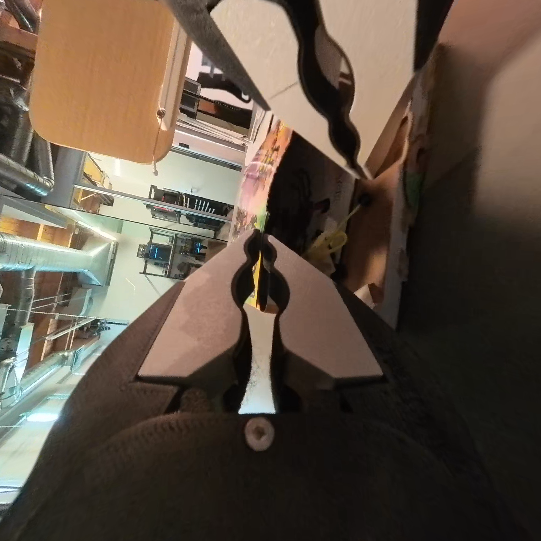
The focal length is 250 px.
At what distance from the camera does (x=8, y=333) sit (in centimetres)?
332.0

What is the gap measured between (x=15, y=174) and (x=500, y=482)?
360.7 centimetres

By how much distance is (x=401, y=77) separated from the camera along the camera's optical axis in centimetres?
8.4

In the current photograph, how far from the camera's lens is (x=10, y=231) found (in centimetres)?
339.1

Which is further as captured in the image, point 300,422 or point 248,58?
point 248,58

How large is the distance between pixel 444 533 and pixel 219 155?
455.1 cm

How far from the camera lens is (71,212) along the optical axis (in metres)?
3.377

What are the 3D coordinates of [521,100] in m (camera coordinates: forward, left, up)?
(0.082, -0.081, 0.055)

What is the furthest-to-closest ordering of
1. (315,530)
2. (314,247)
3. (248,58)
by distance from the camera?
(314,247) → (248,58) → (315,530)

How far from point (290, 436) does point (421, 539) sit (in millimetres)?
23

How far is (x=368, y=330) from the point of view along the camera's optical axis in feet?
0.259

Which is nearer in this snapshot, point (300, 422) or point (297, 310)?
point (300, 422)

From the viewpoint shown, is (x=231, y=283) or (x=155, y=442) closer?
(x=155, y=442)

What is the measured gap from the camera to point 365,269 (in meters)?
0.136

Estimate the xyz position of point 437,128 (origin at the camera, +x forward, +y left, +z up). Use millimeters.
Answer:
(110, -73, 62)

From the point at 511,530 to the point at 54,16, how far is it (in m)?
0.672

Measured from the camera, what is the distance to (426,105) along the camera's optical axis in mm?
116

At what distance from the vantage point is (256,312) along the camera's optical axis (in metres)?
0.297

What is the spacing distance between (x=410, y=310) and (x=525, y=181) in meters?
0.056

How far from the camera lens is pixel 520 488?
7.0 centimetres

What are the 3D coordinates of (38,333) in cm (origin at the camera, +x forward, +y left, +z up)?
(436.4, 407.5, -109.6)

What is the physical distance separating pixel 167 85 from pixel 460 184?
43.8 cm

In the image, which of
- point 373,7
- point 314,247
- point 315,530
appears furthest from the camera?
point 314,247
